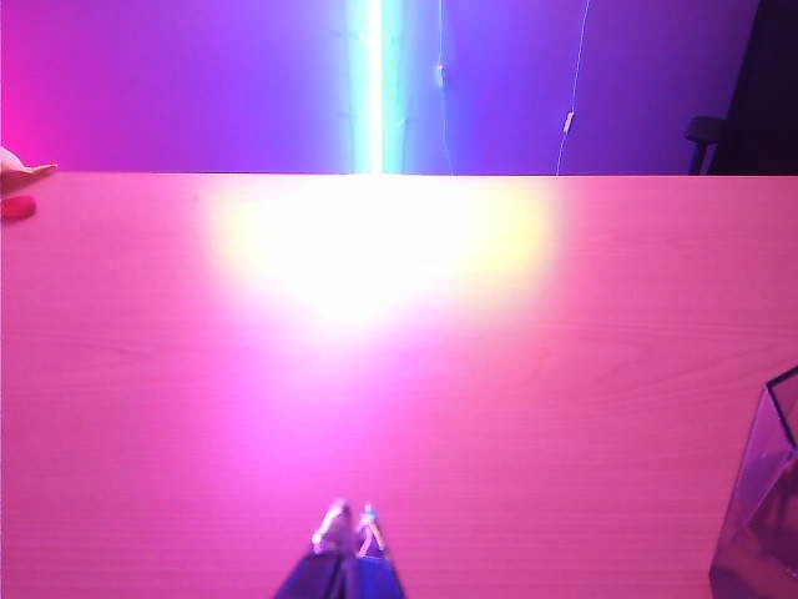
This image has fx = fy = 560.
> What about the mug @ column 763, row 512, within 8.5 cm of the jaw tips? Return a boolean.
False
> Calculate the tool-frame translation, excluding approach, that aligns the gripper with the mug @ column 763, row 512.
Right: 12.8 cm, then down: 7.5 cm
